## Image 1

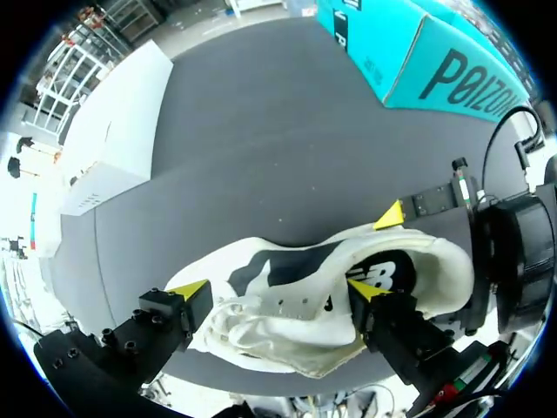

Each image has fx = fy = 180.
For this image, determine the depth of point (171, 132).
22.9 cm

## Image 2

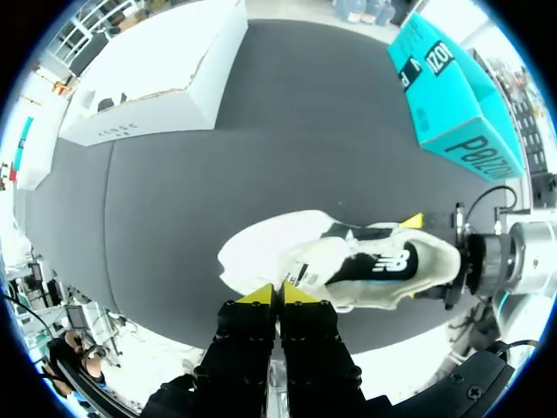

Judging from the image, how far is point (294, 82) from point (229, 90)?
10.6 cm

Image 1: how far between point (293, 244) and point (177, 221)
15.3 cm

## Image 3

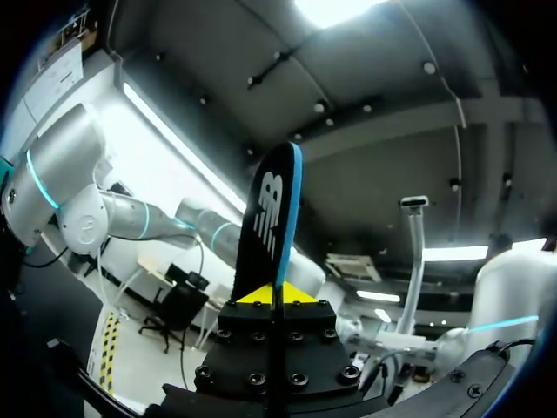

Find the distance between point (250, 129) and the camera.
275.8 cm

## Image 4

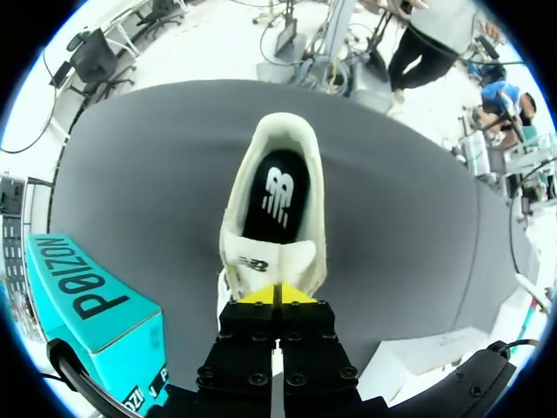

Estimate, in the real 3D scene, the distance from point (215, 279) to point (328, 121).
27.1 cm

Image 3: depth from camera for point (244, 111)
249.2 cm

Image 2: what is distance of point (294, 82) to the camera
24.2 cm

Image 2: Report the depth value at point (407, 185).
24.9 cm

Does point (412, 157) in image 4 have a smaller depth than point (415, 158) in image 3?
yes

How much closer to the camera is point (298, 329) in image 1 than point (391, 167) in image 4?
13.9 cm

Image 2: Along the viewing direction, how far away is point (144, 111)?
16.2 cm

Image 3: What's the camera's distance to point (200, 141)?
266.0 cm

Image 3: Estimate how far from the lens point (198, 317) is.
255.2 cm

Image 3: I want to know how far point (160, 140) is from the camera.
251.9 cm

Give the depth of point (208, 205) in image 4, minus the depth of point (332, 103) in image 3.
-161.2 cm

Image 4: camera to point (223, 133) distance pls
23.7 cm

